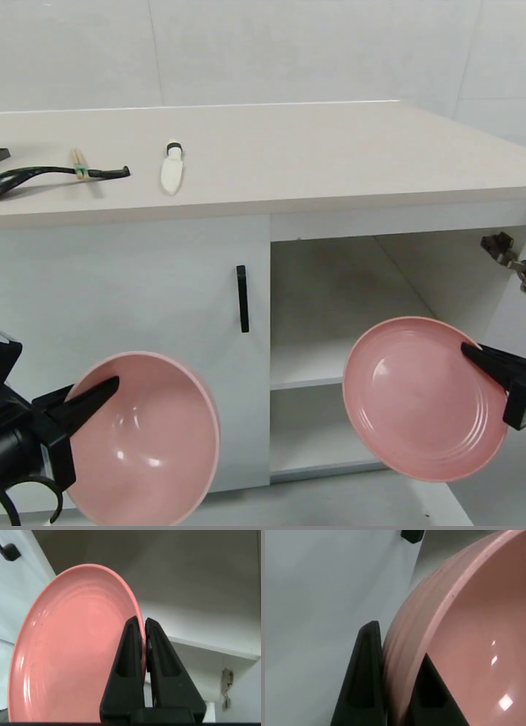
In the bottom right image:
From the bowl at 510,659 to the surface at 331,637 it is 23.3 cm.
The bowl at 510,659 appears at a camera distance of 16.9 cm.
Looking through the camera, the surface at 345,580 is about 28.4 cm away.
The distance of the surface at 292,712 from the surface at 281,556 is about 28.9 cm.
The vector from the surface at 444,691 to the surface at 451,625 has a length of 7.6 cm.
From the lens, the surface at 292,712 is about 40.3 cm away.
Between the surface at 444,691 and the surface at 516,560, the one that comes first in depth is the surface at 444,691.
